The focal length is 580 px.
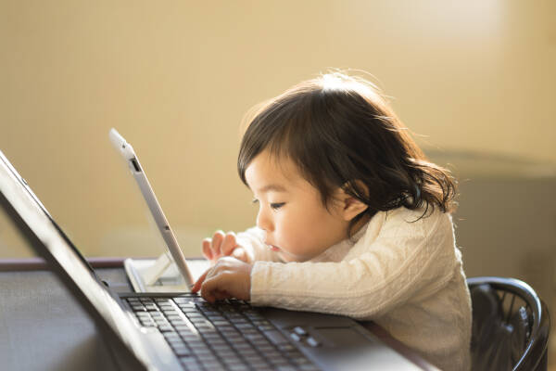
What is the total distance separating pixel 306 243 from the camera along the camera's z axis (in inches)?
33.1

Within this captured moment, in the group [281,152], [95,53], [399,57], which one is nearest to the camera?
[281,152]

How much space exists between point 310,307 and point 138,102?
132 cm

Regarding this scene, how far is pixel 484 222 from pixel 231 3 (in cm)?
122

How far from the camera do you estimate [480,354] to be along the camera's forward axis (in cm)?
90

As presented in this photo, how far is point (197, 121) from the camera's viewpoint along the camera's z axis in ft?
6.25

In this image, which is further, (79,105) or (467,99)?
(467,99)

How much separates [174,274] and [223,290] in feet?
0.70

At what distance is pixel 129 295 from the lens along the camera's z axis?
69 centimetres

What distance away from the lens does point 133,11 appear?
1783mm

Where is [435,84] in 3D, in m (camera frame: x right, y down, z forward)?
(0.58, -0.37, 2.16)

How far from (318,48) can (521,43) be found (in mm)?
832

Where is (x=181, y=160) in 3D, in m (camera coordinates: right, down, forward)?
(-0.32, -0.08, 1.91)

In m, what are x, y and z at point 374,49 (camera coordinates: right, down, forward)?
(0.35, -0.48, 2.08)

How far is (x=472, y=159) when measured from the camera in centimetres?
221

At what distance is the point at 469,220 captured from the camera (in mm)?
2182

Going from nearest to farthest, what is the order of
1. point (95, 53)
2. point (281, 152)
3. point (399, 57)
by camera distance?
point (281, 152) < point (95, 53) < point (399, 57)

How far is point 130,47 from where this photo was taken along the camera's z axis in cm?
180

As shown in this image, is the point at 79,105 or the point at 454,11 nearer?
the point at 79,105

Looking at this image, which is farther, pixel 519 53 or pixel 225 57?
pixel 519 53

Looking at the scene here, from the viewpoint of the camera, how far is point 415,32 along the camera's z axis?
2.12 meters

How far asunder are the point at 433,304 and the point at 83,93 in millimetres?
1356

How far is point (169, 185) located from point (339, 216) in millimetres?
1161
